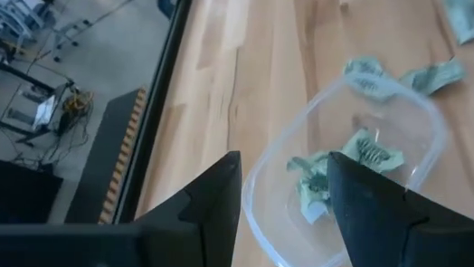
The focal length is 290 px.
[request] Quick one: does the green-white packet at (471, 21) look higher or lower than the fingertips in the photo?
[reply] Higher
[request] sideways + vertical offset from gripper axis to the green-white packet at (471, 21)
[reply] Right 0.163 m, up 0.045 m
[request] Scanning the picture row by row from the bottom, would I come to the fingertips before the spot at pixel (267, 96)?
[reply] Yep
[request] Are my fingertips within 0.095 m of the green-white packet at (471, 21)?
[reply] Nope
